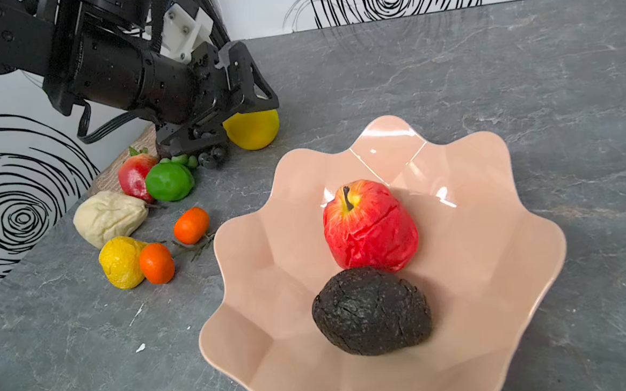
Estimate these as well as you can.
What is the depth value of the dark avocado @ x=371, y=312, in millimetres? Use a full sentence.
The range from the camera to the dark avocado @ x=371, y=312 is 226 mm.
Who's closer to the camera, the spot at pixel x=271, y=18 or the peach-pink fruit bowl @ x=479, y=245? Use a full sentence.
Of the peach-pink fruit bowl @ x=479, y=245 and the spot at pixel x=271, y=18, the one nearer the lens is the peach-pink fruit bowl @ x=479, y=245.
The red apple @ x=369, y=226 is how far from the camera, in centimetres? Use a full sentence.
The range from the camera to the red apple @ x=369, y=226 is 25.8 cm.
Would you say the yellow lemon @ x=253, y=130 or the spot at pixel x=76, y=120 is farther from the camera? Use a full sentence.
Comparing the spot at pixel x=76, y=120 and the yellow lemon @ x=253, y=130, the more distant object is the spot at pixel x=76, y=120.
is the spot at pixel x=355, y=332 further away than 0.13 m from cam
Yes
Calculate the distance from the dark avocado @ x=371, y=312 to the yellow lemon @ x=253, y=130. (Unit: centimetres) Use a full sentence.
The segment joining the dark avocado @ x=371, y=312 and the yellow lemon @ x=253, y=130 has a length of 31.6 cm.
